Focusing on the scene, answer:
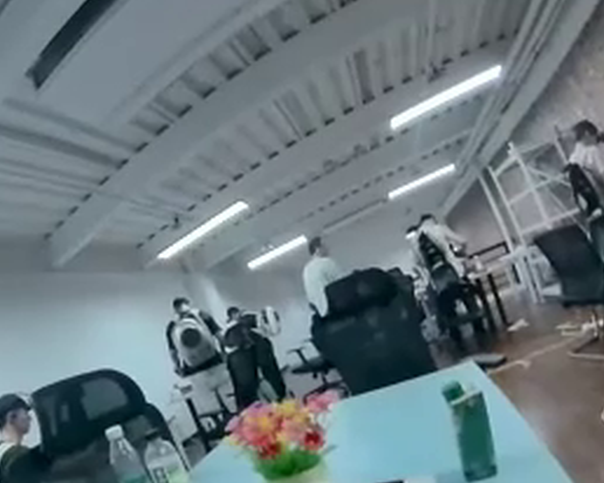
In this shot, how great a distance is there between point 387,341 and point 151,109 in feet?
7.926

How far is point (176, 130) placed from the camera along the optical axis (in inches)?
116.77

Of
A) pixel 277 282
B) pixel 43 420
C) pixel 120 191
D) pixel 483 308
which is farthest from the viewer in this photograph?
pixel 277 282

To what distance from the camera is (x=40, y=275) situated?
2.868 m

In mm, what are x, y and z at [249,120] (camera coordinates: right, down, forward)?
(-460, -1182, 3636)

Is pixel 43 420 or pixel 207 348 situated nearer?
pixel 43 420

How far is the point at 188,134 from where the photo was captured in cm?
293.6

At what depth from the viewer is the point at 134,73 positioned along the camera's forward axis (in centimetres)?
192.9

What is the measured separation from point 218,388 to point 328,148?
116.34 inches

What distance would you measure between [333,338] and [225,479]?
91.5cm

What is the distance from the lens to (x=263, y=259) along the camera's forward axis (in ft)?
17.370

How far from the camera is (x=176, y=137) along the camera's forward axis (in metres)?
2.959

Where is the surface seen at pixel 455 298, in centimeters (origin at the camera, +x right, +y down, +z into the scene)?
(171.7, 54.5, 410.0)

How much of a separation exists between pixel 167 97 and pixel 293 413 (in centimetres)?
284.4

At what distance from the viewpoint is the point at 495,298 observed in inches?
181.63

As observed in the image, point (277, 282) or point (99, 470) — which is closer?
point (99, 470)

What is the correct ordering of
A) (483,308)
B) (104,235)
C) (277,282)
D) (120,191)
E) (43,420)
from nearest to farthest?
(43,420), (120,191), (104,235), (483,308), (277,282)

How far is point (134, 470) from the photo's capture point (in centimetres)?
50.8

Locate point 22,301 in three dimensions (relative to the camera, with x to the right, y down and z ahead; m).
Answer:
(-2.459, 0.360, 2.531)

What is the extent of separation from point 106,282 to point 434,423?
3766 millimetres

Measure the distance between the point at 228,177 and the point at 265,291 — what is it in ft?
5.675

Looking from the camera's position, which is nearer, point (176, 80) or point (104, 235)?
point (176, 80)

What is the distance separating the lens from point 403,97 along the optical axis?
14.162 ft
